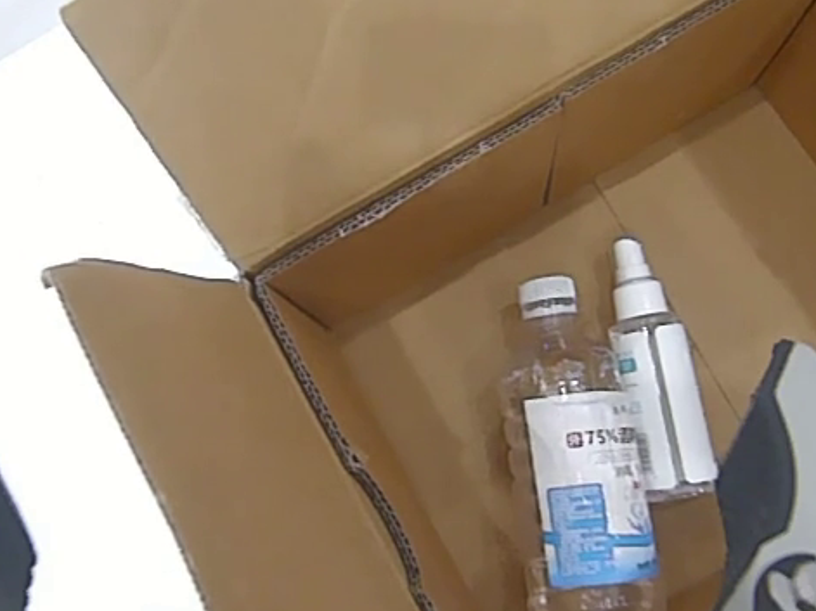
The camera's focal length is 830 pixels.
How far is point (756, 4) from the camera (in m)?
0.348
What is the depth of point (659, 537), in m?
0.442
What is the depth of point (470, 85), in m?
0.325
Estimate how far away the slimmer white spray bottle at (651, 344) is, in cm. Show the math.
Actual size: about 13.9 cm
Edges: (626, 238), (687, 496)
Size in the image = sqrt((687 - 626)^2 + (496 - 238)^2) = 265 px
Depth = focal length * actual size / size in the image = 830 * 13.9 / 265 = 43.5 cm
